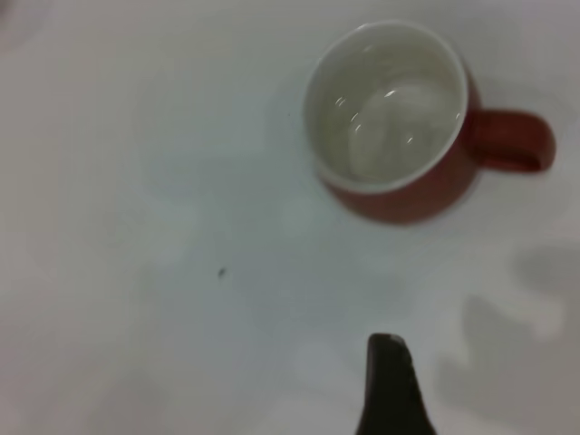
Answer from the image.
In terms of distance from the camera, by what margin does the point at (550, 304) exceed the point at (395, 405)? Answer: From the viewpoint, the point at (550, 304) is farther than the point at (395, 405) by approximately 172mm.
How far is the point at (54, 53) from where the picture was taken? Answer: The estimated depth of the point at (54, 53) from the camera is 390mm.
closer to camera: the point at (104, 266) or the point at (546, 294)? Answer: Between the point at (104, 266) and the point at (546, 294), the one that comes first in depth is the point at (546, 294).
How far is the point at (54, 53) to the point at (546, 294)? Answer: distance from the point at (54, 53) to the point at (546, 294) is roughly 347mm
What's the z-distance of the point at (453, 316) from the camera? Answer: The point at (453, 316) has a depth from the camera of 280mm.
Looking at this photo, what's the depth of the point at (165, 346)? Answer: From the lens, the point at (165, 346) is about 333mm away.
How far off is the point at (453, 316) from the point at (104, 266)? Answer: The point at (104, 266) and the point at (453, 316) are 216mm apart.
